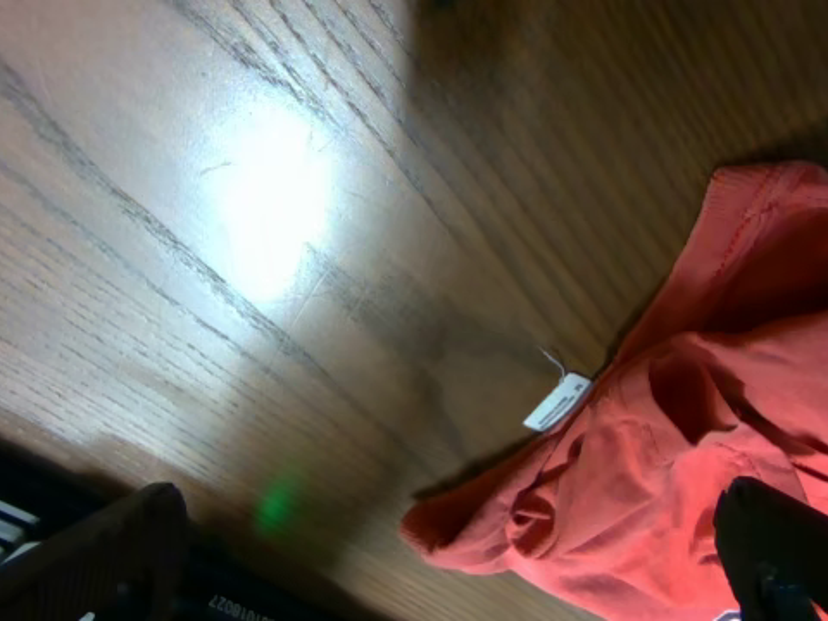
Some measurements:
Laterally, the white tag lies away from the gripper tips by 4.6 cm to the right.
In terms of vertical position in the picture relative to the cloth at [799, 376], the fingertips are further down.
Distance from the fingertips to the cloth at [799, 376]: 13.4 cm.
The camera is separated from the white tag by 21.0 cm.
